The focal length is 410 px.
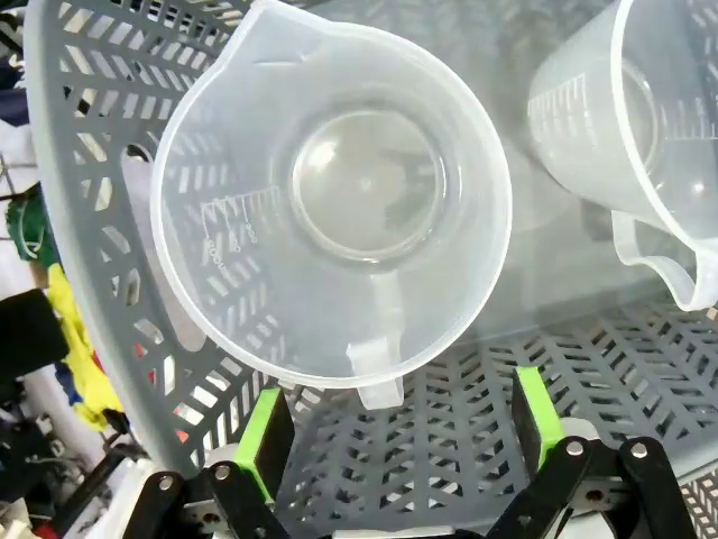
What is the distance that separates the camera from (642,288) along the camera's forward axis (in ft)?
0.65

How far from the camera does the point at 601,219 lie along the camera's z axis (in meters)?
0.19

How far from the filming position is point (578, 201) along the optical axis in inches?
7.55

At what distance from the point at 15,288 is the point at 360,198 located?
5.895 ft

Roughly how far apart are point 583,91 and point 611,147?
0.02 m

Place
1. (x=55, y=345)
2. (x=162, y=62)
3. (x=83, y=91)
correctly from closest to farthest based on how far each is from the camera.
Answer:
(x=83, y=91) → (x=162, y=62) → (x=55, y=345)

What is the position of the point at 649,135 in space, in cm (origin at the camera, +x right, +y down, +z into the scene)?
(15.8, -7.7, 17.5)

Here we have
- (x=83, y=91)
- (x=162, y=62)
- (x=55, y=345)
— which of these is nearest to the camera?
(x=83, y=91)

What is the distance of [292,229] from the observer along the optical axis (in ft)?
0.67

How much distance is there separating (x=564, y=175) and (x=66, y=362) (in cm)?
145.8

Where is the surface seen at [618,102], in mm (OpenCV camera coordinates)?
(64, -43, 81)

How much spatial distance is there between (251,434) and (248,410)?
6.9cm

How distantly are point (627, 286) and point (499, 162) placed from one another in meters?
0.17

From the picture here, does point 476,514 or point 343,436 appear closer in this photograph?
point 476,514

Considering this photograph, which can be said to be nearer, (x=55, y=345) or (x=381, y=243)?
(x=381, y=243)

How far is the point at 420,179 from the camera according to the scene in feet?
0.66

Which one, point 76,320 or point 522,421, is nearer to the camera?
point 522,421

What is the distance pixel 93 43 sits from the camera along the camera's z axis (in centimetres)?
10.9

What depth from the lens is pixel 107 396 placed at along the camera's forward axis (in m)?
1.09

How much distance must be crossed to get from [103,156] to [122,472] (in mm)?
1831

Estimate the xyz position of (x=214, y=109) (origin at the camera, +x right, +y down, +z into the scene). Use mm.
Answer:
(-43, -49, 108)

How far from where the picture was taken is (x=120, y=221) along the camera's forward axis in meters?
0.12

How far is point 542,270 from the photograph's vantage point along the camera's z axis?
0.673 feet
